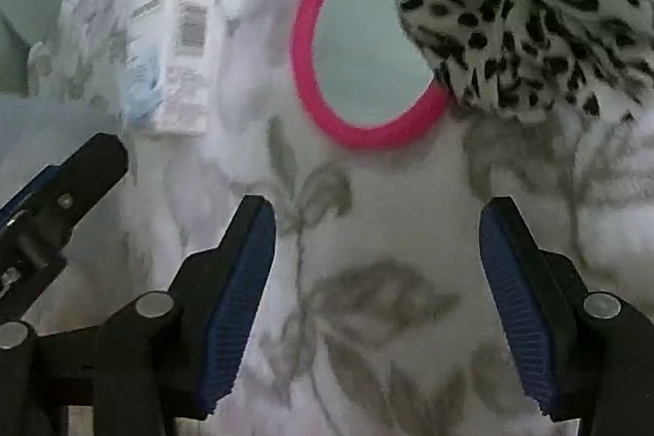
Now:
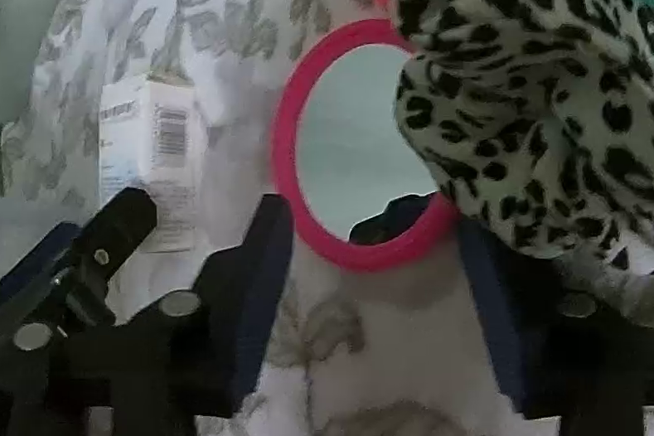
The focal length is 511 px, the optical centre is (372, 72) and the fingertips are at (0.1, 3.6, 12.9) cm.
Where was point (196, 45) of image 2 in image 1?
out of view
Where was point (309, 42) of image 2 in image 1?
out of view
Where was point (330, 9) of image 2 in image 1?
out of view
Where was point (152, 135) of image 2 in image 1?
[175, 27]
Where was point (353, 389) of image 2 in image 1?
[338, 253]
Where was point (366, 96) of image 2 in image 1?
[376, 3]
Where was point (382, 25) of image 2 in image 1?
out of view
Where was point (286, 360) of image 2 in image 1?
[283, 228]
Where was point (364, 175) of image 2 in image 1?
[367, 68]
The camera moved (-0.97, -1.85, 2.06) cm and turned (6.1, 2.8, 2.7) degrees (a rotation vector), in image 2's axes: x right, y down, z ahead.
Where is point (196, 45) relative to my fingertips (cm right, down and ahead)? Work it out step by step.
In image 1: out of view, so can't triangulate
Depth: about 21.6 cm
Right of the camera: about -7.8 cm
Down from the camera: about -1.2 cm
From the fingertips = (right, down, depth) - fingertips = (-7.8, -1.2, 21.6) - (0.1, 3.6, 12.9) = (-7.9, -4.8, 8.7) cm
If I closed now, would that point be between the fingertips? no
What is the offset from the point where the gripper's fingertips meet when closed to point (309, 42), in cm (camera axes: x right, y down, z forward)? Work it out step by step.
In image 1: out of view, so can't triangulate
Depth: about 16.8 cm
Right of the camera = (x - centre x) * depth / focal length = (309 - 372) * 16.8 / 511 = -2.1 cm
Down from the camera = (y - centre y) * depth / focal length = (42 - 72) * 16.8 / 511 = -1.0 cm
From the fingertips = (right, down, depth) - fingertips = (-2.1, -1.0, 16.8) - (0.1, 3.6, 12.9) = (-2.2, -4.6, 3.9) cm
If I closed now, would that point be between the fingertips? no
